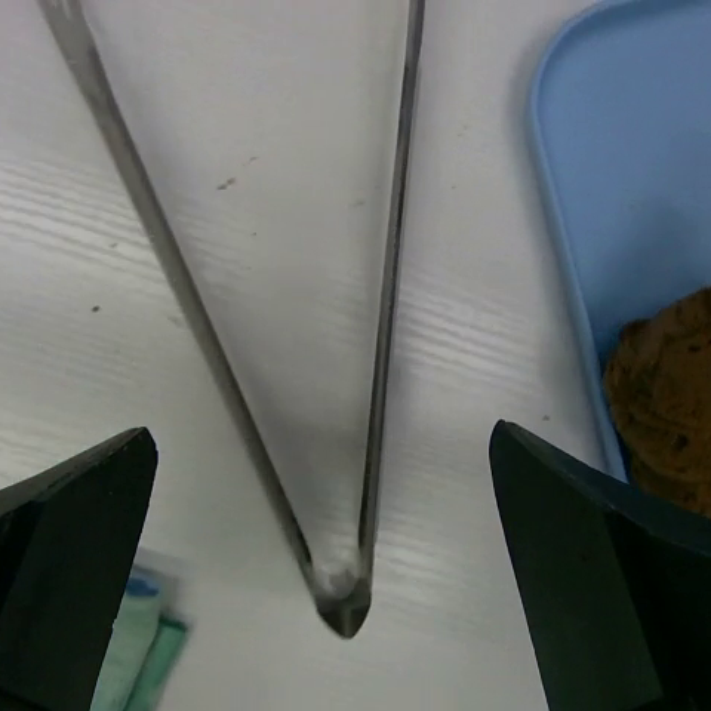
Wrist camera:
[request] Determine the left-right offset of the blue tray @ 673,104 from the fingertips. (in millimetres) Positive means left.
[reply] -126
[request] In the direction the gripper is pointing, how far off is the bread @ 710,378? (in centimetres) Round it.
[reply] 2
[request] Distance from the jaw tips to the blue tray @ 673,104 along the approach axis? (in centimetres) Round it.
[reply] 12
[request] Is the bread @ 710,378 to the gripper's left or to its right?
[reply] right
